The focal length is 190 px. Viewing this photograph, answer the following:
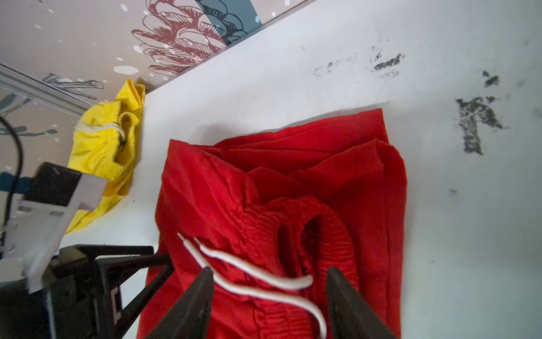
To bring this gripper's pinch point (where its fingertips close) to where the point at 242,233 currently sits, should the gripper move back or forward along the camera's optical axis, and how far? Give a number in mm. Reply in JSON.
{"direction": "forward", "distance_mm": 69}

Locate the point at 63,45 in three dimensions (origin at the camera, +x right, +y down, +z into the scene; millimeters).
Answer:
(-461, -254, 425)

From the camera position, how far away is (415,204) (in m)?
0.16

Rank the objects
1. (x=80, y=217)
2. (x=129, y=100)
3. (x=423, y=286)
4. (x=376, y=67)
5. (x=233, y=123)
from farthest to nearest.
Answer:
(x=129, y=100) > (x=80, y=217) > (x=233, y=123) > (x=376, y=67) > (x=423, y=286)

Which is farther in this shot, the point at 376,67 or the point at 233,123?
the point at 233,123

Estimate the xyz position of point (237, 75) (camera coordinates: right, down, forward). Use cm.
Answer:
(-5.5, -14.4, 32.1)

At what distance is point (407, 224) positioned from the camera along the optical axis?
0.510 feet

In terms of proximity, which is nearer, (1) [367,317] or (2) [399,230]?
(1) [367,317]

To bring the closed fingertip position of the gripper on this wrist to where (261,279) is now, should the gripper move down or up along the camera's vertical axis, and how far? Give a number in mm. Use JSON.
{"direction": "down", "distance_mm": 33}

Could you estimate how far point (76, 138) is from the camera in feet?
1.67

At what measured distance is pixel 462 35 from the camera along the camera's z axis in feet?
0.57

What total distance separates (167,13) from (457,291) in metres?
0.52

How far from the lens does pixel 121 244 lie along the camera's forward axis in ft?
1.16

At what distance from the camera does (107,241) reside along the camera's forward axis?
1.253 ft

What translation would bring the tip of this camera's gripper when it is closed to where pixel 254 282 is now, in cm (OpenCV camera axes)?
(-1.2, 4.1, 6.6)

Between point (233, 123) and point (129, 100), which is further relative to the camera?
point (129, 100)

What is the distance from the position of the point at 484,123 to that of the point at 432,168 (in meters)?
0.05

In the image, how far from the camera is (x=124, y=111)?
0.46m

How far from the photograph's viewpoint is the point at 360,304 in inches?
2.71

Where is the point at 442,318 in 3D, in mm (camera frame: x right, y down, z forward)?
(120, 99, 132)

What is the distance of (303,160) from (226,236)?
107 mm

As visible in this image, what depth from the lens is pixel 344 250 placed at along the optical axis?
153mm

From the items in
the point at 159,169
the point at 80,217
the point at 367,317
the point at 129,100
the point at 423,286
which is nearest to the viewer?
the point at 367,317

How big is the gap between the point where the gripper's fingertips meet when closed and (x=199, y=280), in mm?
32

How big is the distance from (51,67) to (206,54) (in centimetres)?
41.8

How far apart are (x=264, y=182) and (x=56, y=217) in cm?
17.7

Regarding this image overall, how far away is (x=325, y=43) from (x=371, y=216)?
20.9 cm
